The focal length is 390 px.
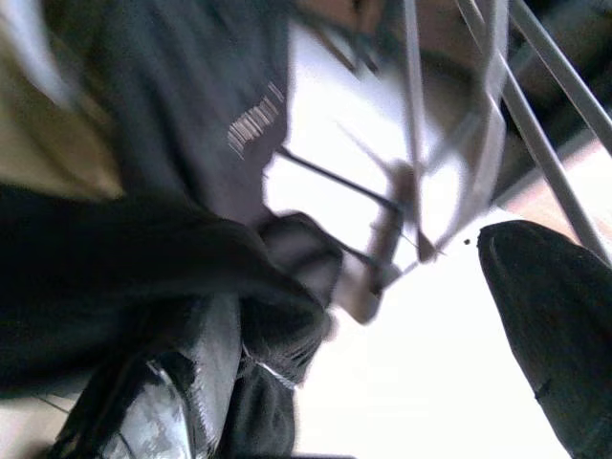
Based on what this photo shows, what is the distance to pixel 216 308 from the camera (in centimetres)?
7.2

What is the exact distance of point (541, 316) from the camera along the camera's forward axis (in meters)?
0.077

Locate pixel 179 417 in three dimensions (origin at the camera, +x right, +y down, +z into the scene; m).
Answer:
(-0.020, 0.030, 0.061)

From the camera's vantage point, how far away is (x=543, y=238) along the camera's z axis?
0.082 m

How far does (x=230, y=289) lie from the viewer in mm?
73

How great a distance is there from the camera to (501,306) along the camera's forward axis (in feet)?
0.299

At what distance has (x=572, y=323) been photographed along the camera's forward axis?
0.232 ft

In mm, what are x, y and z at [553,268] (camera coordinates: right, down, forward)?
(47, 8, 74)

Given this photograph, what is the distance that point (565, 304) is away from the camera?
0.234ft

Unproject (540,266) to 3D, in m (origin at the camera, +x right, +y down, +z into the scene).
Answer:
(0.046, 0.008, 0.076)

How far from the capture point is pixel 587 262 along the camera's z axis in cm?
7.1

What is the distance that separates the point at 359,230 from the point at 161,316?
0.815 metres

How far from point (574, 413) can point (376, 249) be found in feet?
2.626

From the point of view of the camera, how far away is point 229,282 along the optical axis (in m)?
0.073
